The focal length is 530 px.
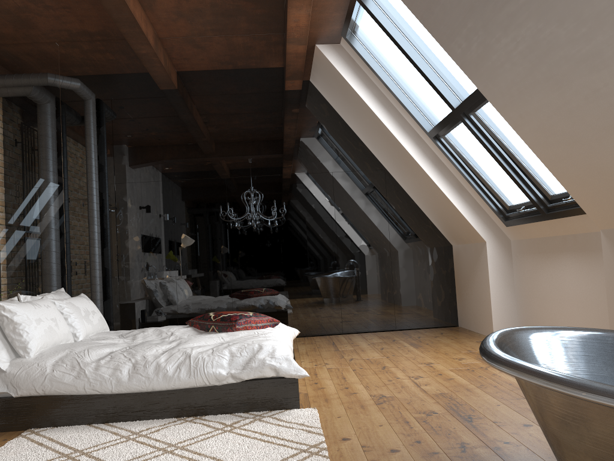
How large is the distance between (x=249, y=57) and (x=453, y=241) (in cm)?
329

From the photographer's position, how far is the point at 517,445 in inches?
96.7

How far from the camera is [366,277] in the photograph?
657cm

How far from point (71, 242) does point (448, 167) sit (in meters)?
4.48

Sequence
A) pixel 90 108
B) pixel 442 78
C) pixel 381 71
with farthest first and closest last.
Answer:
1. pixel 90 108
2. pixel 381 71
3. pixel 442 78

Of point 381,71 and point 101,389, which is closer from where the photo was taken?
point 101,389

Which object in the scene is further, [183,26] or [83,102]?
[83,102]

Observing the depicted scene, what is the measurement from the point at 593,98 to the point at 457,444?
1.87m

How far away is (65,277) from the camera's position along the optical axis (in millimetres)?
5496

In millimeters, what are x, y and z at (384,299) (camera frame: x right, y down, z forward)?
(959, 848, 6567)

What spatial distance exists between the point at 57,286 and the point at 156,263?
1.34 metres

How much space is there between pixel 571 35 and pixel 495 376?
2360 mm

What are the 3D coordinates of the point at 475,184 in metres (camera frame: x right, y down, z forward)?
(1.68, -0.46, 5.32)

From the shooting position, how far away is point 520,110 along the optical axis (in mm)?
3368

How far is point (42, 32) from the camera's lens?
527 cm

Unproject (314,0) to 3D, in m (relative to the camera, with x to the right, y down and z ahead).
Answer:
(0.07, -2.01, 4.66)

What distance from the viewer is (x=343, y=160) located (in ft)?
21.8

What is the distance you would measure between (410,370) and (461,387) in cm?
68

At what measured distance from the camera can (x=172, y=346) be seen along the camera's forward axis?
359 cm

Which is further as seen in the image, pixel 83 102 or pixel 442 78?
pixel 83 102

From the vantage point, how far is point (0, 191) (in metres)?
4.29

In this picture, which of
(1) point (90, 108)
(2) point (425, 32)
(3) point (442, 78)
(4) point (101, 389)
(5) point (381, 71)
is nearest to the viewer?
(4) point (101, 389)

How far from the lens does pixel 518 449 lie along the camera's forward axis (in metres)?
2.41
